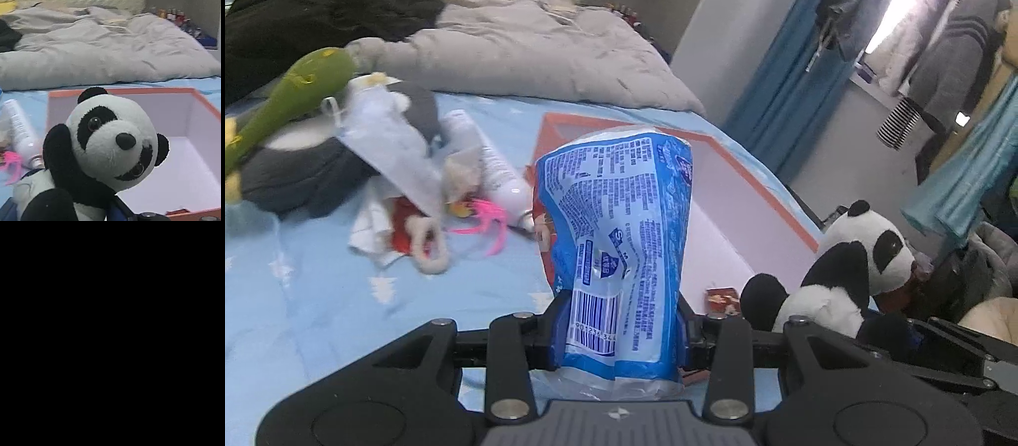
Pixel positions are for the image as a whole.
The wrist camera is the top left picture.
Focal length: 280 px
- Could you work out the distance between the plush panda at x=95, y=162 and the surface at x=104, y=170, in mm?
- Approx. 5mm.
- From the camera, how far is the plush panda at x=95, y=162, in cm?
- Approx. 11.9cm.
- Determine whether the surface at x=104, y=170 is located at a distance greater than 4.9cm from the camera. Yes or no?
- Yes.
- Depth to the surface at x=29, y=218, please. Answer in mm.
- Approx. 107mm.
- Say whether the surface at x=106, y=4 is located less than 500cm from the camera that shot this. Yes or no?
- Yes.
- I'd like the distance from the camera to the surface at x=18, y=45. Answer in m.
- Approx. 0.992m.
